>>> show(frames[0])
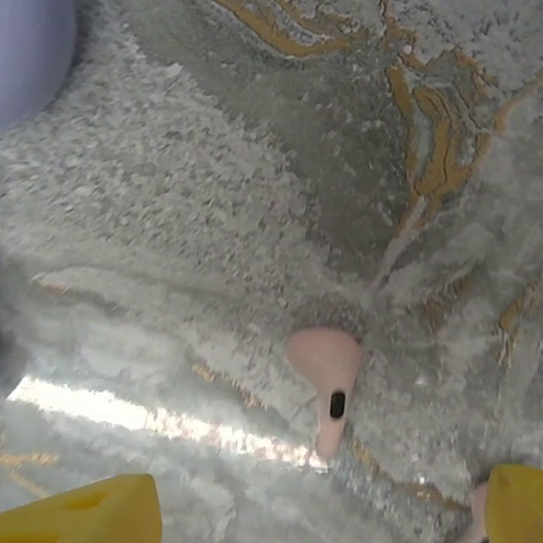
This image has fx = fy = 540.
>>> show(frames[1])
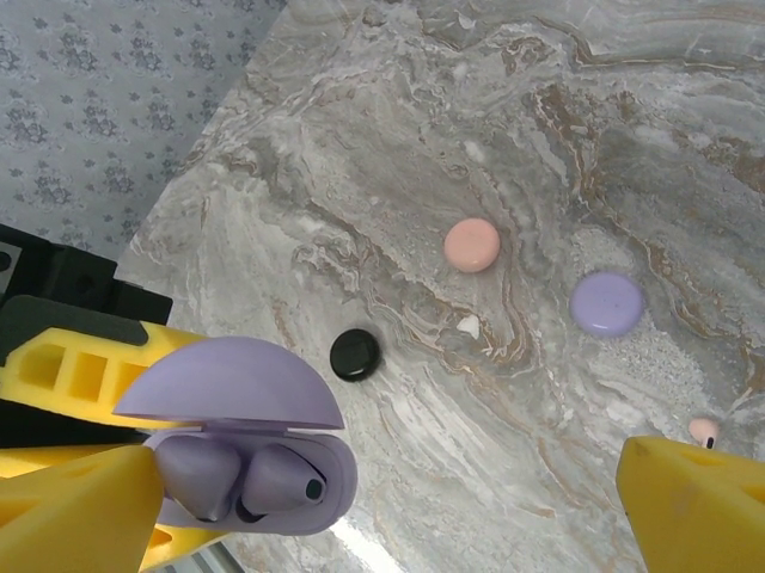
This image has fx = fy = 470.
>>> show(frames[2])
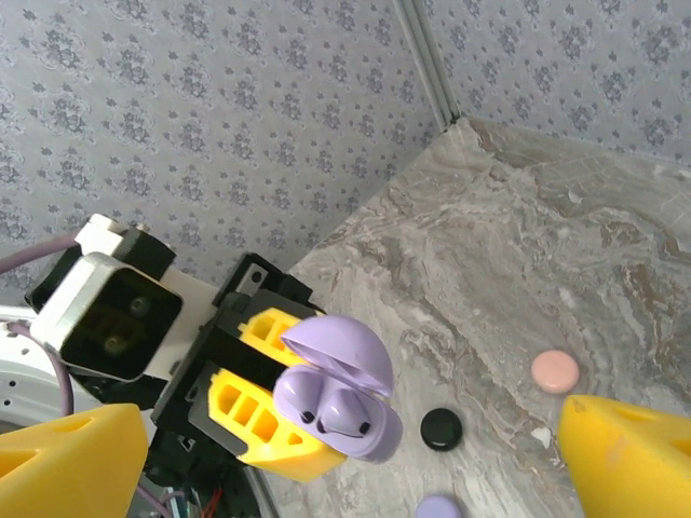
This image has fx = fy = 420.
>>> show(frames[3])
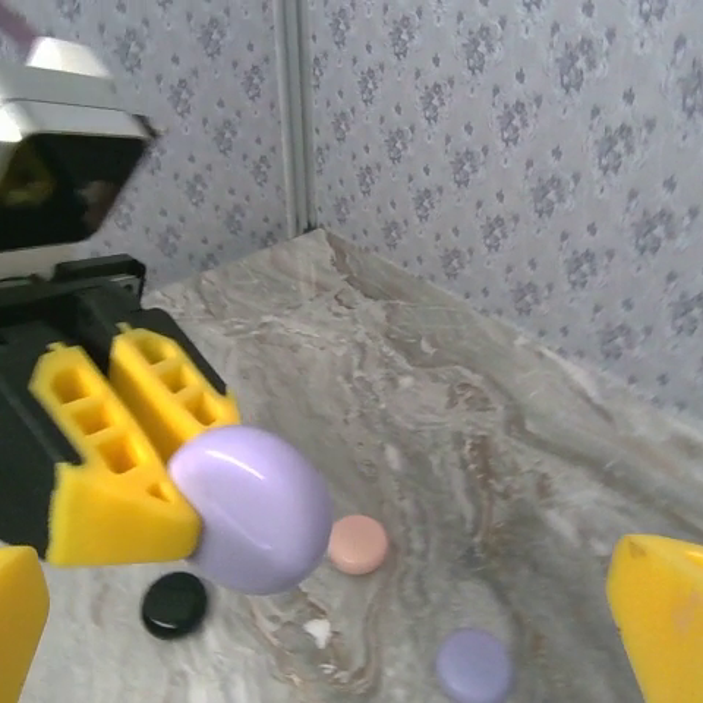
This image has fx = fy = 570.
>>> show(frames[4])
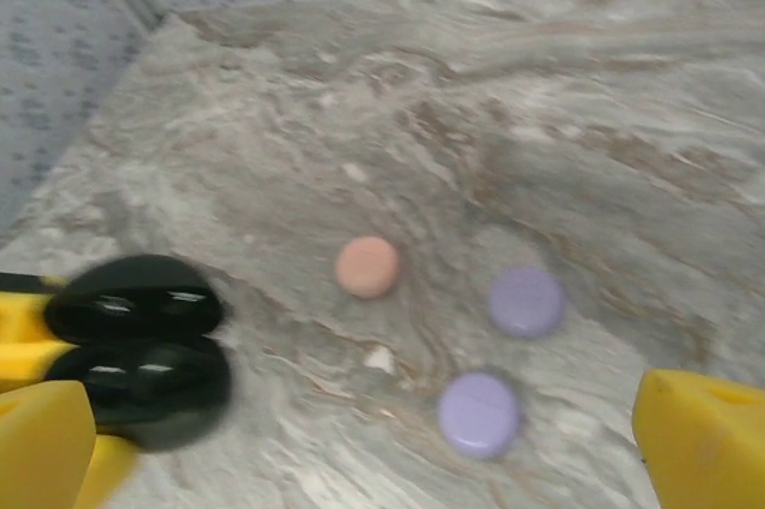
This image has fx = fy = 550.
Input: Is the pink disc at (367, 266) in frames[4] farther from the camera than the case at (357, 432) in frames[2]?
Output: Yes.
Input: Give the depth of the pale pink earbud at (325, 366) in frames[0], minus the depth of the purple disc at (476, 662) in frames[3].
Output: -26.0cm.
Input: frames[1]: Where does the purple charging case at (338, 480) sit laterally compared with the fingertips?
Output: 1.1cm to the left.
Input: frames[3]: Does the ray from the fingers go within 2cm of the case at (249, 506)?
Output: No.
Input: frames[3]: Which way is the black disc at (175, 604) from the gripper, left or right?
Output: Left.
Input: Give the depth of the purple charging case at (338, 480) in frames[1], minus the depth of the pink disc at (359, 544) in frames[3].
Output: -35.0cm.
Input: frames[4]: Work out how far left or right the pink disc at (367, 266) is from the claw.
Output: 0.8cm to the right.
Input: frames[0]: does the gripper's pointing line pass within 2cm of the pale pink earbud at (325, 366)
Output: Yes.
